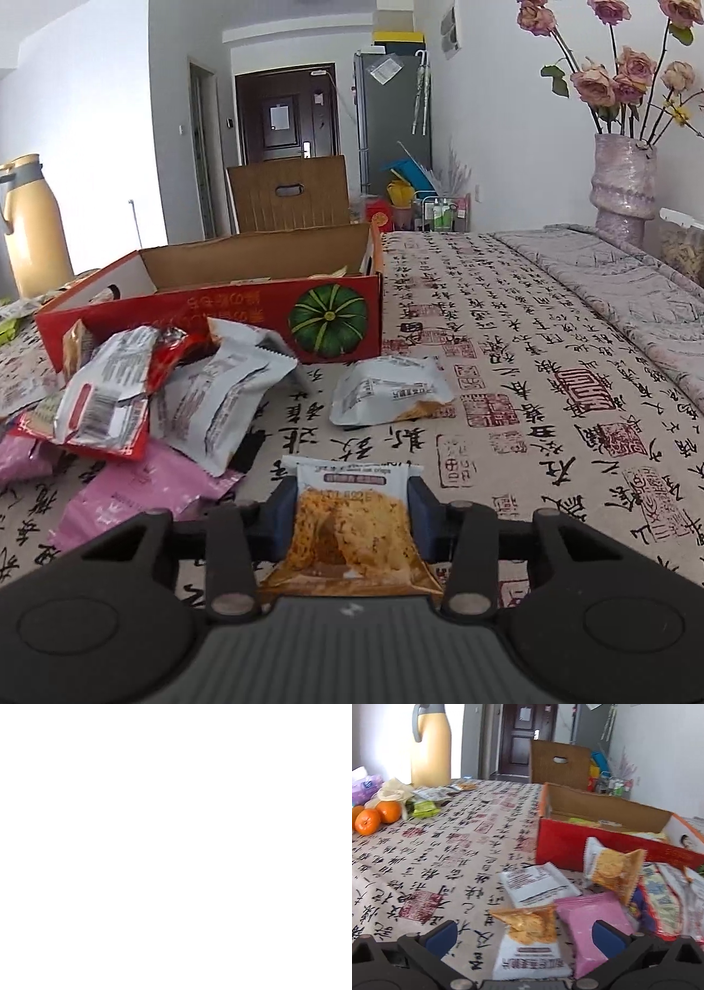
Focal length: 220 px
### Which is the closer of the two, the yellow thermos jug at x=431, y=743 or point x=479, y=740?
the yellow thermos jug at x=431, y=743

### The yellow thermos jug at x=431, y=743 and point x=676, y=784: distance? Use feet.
5 ft

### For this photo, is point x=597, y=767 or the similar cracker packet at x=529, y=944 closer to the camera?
the similar cracker packet at x=529, y=944

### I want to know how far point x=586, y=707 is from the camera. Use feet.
8 ft

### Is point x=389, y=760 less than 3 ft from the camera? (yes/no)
no

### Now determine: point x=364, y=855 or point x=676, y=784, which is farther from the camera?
point x=676, y=784

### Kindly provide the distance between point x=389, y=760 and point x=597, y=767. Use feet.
9 ft

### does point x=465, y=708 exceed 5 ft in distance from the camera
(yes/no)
yes

